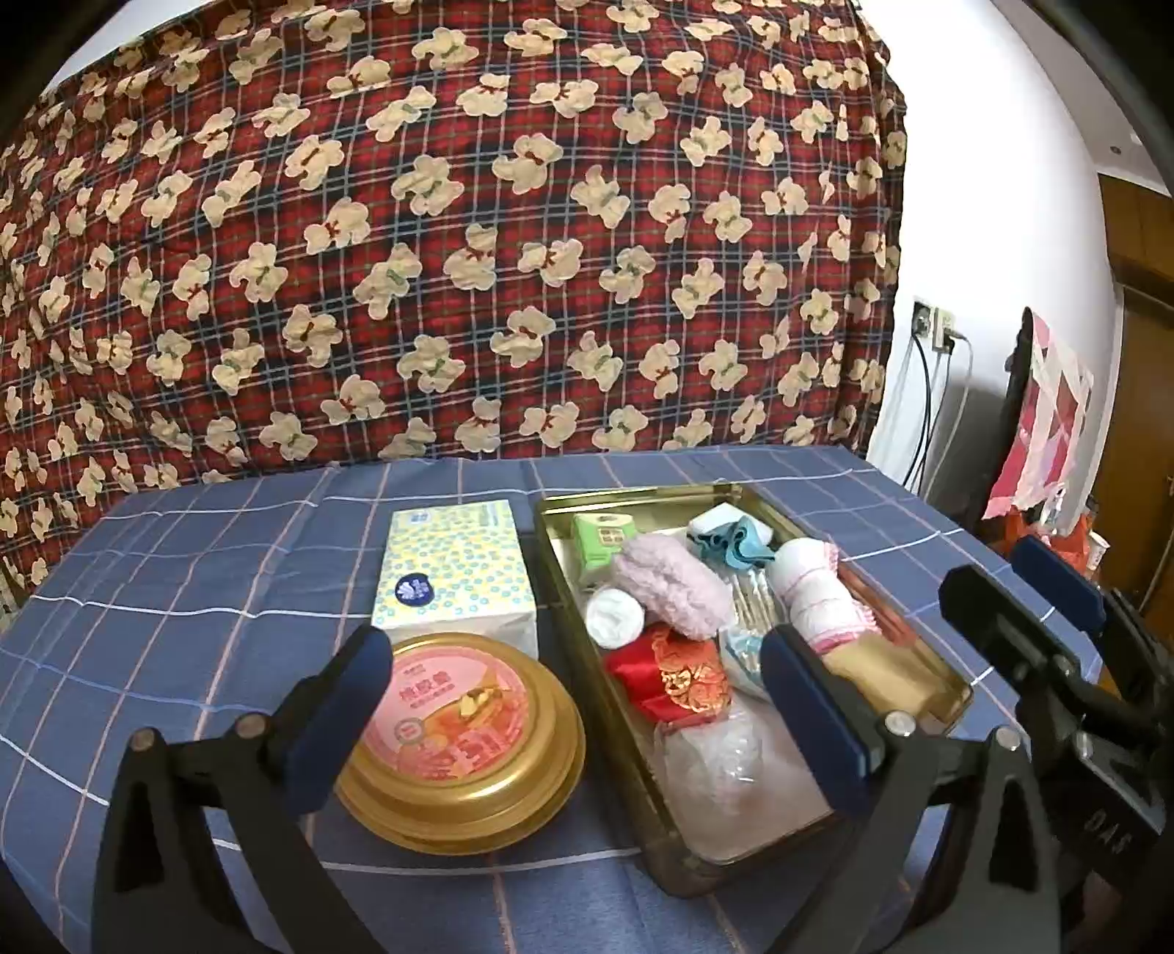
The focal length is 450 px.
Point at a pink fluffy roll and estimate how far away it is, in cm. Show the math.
Location: (654, 568)
Endpoints: (655, 614), (697, 558)
Span in the image = √((697 − 655)² + (614 − 558)²) = 70 px
Real span ≈ 3.5 cm
Depth = focal length × real span / span in the image = 450 × 3.5 / 70 = 22.5 cm
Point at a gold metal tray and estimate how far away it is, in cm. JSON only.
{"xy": [617, 726], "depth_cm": 18.0}
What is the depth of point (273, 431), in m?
0.451
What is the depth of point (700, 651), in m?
0.221
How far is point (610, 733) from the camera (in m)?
0.189
